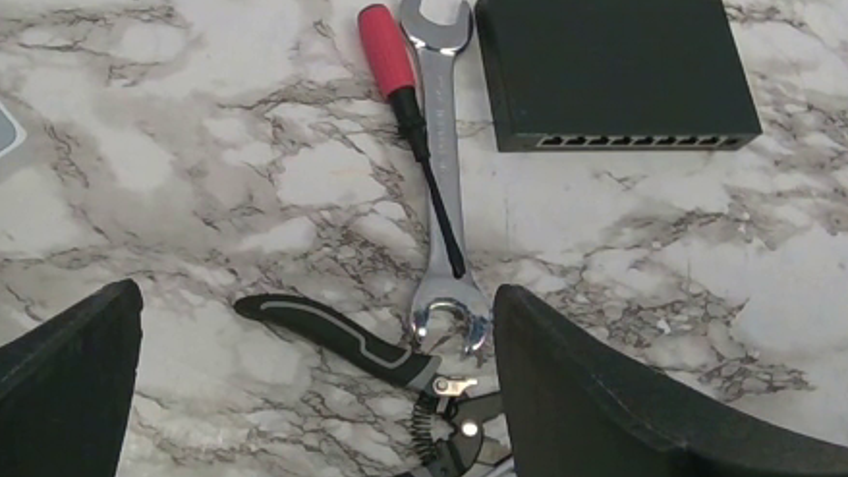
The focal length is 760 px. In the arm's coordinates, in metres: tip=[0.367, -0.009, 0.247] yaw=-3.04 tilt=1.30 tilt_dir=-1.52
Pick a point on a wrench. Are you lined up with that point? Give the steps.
Wrench: pixel (435, 43)
Where the gripper would land, going straight down: (246, 441)
Gap right in the picture ≈ 0.097 m
Gap up in the picture ≈ 0.226 m
Picture right, in the arm's axes = (cos(yaw), sin(yaw)) = (cos(-3.04), sin(-3.04)) = (-0.995, -0.101)
Picture up, in the arm's axes = (-sin(yaw), cos(yaw)) = (0.101, -0.995)
Move = gap right × picture right + gap up × picture up = 0.097 × (-0.995, -0.101) + 0.226 × (0.101, -0.995) = (-0.074, -0.235) m
Target = tip + move = (0.367, -0.009) + (-0.074, -0.235) = (0.293, -0.244) m
Length of the move = √((-0.074)² + (-0.235)²) = 0.246 m
Lined up (within 0.02 m)? 0.246 ≥ 0.02, so no
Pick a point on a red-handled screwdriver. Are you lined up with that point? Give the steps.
Red-handled screwdriver: pixel (385, 43)
Where the gripper would land, going straight down: (246, 441)
Gap right in the picture ≈ 0.065 m
Gap up in the picture ≈ 0.216 m
Picture right, in the arm's axes = (cos(yaw), sin(yaw)) = (cos(-3.04), sin(-3.04)) = (-0.995, -0.101)
Picture up, in the arm's axes = (-sin(yaw), cos(yaw)) = (0.101, -0.995)
Move = gap right × picture right + gap up × picture up = 0.065 × (-0.995, -0.101) + 0.216 × (0.101, -0.995) = (-0.043, -0.221) m
Target = tip + move = (0.367, -0.009) + (-0.043, -0.221) = (0.324, -0.230) m
Length of the move = √((-0.043)² + (-0.221)²) = 0.225 m
Lined up (within 0.02 m)? 0.225 ≥ 0.02, so no
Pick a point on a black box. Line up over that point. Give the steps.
Black box: pixel (590, 66)
Where the gripper would land, going straight down: (246, 441)
Gap right in the picture ≈ 0.185 m
Gap up in the picture ≈ 0.209 m
Picture right, in the arm's axes = (cos(yaw), sin(yaw)) = (cos(-3.04), sin(-3.04)) = (-0.995, -0.101)
Picture up, in the arm's axes = (-sin(yaw), cos(yaw)) = (0.101, -0.995)
Move = gap right × picture right + gap up × picture up = 0.185 × (-0.995, -0.101) + 0.209 × (0.101, -0.995) = (-0.163, -0.227) m
Target = tip + move = (0.367, -0.009) + (-0.163, -0.227) = (0.204, -0.236) m
Length of the move = √((-0.163)² + (-0.227)²) = 0.279 m
Lined up to begin with (within 0.02 m)? 0.279 ≥ 0.02, so no
